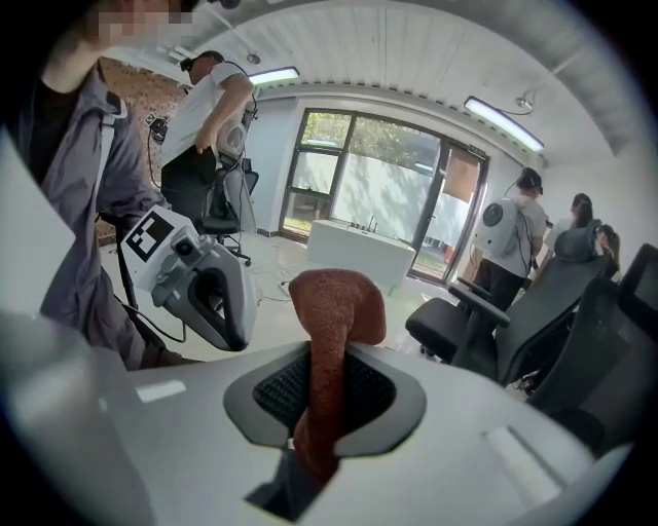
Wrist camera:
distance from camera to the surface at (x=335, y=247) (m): 2.1
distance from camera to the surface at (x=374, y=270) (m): 2.1
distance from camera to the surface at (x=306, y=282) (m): 0.1
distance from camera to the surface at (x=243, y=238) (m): 2.4
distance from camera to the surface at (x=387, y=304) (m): 1.6
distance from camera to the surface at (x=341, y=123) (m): 2.3
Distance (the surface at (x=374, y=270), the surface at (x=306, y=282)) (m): 2.1
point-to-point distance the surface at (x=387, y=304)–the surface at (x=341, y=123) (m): 3.1
